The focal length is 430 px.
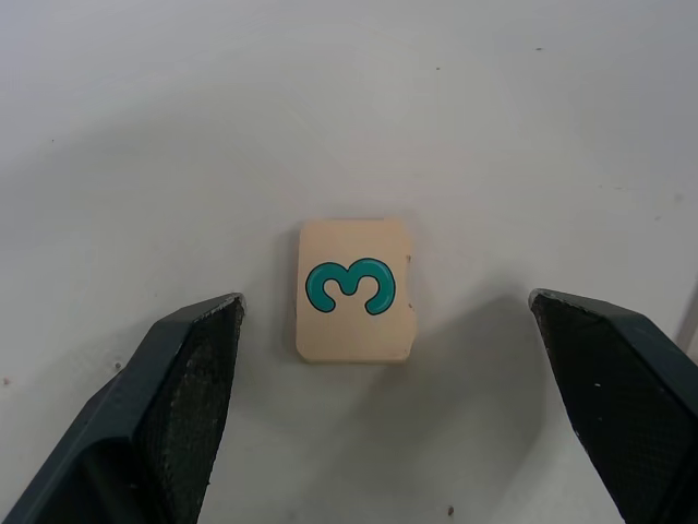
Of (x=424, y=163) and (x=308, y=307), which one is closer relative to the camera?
(x=308, y=307)

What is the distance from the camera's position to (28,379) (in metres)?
0.099

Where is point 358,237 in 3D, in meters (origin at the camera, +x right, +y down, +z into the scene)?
(0.002, -0.006, 0.109)

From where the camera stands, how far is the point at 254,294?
107 mm

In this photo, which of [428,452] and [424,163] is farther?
[424,163]

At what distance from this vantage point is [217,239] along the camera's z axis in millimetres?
113

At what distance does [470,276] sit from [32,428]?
10.9 cm

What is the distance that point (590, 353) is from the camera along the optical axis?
7.8cm

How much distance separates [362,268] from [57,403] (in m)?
0.077

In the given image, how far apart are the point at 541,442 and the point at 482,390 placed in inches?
0.65

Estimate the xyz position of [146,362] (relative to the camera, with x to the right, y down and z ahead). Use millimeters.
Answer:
(-31, 16, 65)

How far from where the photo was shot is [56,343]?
0.102 metres

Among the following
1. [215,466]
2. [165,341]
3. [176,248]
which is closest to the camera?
[165,341]

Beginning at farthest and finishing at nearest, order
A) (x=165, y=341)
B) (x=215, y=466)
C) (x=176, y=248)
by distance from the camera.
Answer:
(x=176, y=248), (x=215, y=466), (x=165, y=341)

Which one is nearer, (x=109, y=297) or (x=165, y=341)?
(x=165, y=341)

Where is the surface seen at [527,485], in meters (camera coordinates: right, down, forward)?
(0.038, 0.048, 0.091)

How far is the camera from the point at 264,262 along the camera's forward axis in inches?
4.36

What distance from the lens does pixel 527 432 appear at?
95mm

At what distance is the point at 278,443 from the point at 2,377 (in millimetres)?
67

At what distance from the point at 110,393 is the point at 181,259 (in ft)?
0.180

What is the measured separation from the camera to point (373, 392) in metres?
0.098

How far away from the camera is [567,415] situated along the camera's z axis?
0.318 ft

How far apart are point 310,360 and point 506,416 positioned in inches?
1.83
